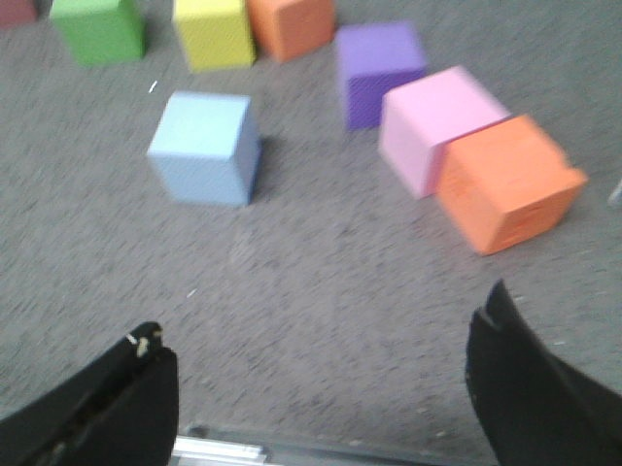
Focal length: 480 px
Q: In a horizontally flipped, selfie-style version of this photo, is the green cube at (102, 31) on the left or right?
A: right
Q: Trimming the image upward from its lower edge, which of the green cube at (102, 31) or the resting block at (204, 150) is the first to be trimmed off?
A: the resting block
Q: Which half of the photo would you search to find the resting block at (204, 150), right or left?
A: left
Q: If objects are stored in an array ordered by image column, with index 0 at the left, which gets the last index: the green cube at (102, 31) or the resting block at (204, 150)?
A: the resting block
